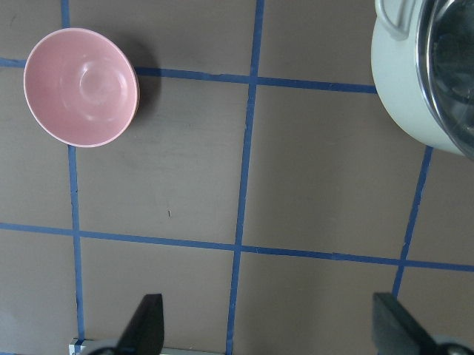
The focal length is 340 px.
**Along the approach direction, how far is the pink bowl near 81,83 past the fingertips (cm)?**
Approx. 29.1 centimetres.

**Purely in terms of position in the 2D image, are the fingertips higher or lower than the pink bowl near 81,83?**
The fingertips are lower in the 2D image.

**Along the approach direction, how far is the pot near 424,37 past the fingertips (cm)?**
Approx. 15.9 centimetres.

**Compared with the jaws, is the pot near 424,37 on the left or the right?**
right

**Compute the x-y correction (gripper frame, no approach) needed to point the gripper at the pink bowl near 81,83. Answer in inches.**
Go 8.3 inches left and 5.9 inches up.

